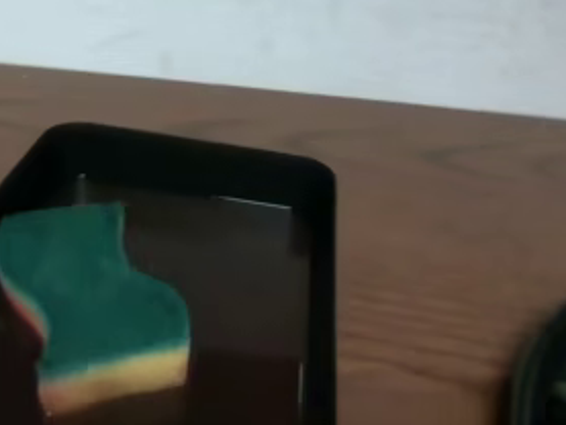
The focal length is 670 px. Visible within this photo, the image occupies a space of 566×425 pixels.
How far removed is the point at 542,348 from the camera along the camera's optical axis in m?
0.341

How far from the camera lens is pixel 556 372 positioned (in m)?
0.345

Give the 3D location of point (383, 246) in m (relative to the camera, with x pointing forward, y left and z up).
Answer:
(0.431, -0.062, -0.021)

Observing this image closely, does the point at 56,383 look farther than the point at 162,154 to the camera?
No

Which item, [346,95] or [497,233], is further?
[346,95]

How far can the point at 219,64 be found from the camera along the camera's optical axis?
593 mm

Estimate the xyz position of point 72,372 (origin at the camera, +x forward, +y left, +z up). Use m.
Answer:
(0.272, 0.088, -0.067)

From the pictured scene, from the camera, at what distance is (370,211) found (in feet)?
1.513

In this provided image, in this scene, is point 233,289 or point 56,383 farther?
point 233,289

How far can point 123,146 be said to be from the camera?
0.416 meters

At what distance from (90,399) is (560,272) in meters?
0.301

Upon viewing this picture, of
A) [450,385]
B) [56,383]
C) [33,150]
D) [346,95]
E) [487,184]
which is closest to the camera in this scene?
[56,383]

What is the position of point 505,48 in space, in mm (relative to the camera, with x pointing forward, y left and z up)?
(603, -197, 147)

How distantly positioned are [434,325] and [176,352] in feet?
0.502

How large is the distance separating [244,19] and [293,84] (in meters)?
0.076

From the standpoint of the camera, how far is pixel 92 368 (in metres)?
0.275

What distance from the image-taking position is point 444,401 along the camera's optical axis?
33.0 centimetres

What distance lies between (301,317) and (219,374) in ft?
0.203

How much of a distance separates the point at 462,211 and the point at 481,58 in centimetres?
19.5

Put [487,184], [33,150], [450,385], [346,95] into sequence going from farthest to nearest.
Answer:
[346,95], [487,184], [33,150], [450,385]

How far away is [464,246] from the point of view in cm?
44.5

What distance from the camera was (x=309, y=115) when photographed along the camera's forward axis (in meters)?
0.576

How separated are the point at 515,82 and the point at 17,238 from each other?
1.553 feet
